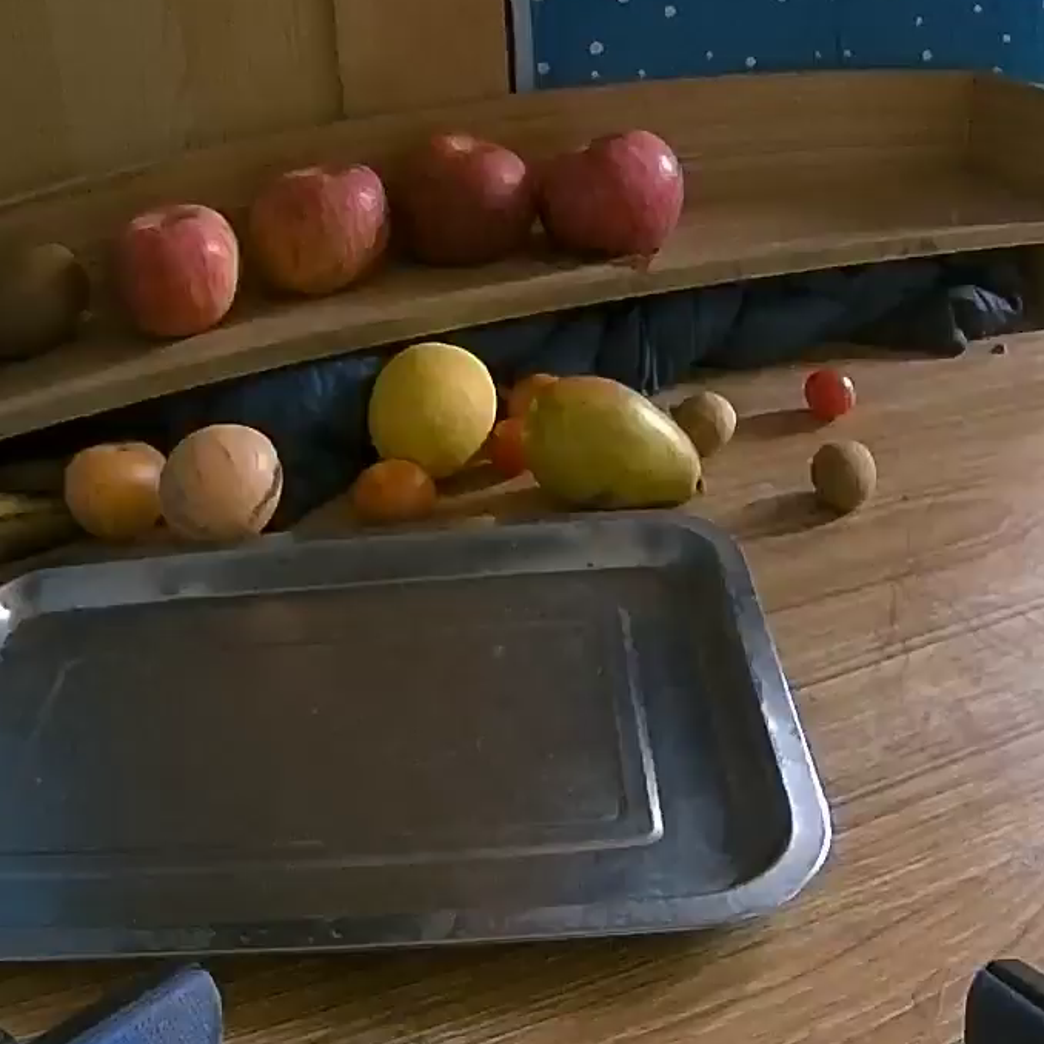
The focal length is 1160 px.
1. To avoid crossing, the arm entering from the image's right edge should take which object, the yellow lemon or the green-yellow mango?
the green-yellow mango
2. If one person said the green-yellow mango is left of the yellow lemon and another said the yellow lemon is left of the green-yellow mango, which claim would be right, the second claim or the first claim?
the second claim
